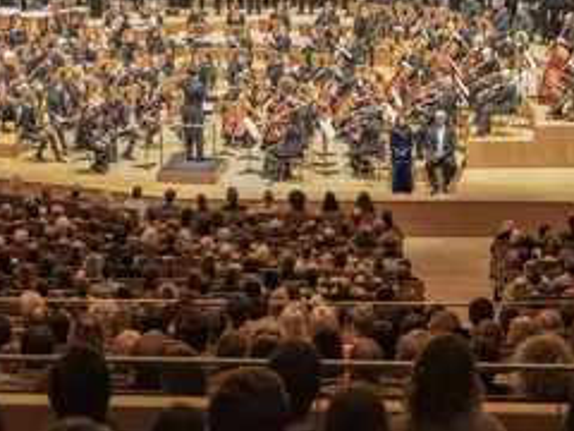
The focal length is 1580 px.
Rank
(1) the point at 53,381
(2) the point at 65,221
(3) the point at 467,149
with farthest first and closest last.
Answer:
(3) the point at 467,149
(2) the point at 65,221
(1) the point at 53,381

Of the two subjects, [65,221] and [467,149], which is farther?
[467,149]

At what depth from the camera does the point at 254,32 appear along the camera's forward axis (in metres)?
20.6

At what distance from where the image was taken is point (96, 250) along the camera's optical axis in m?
11.0

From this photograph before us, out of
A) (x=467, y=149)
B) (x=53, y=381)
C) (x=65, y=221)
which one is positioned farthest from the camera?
(x=467, y=149)

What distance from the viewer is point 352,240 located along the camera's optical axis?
11.8 metres

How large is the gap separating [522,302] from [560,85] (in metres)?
9.06

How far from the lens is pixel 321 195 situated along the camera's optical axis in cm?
1604

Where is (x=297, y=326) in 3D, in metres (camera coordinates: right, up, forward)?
(0.04, -0.43, 6.11)

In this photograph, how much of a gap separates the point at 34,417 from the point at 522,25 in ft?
49.6

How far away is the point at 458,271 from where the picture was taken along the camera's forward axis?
14.2 meters

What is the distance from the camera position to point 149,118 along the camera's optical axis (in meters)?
16.9

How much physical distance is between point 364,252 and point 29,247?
236 centimetres

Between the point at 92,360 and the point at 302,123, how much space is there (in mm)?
12473

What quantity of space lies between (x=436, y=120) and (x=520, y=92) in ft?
8.59

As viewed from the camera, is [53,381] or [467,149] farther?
[467,149]

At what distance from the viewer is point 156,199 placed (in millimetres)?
15966

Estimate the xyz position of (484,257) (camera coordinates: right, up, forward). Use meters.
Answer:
(1.85, -0.39, 14.81)

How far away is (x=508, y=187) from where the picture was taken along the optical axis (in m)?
16.0

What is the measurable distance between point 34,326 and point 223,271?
12.4ft

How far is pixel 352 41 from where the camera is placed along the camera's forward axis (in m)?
18.7

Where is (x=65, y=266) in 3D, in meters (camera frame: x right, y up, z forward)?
(-1.42, -0.33, 10.27)
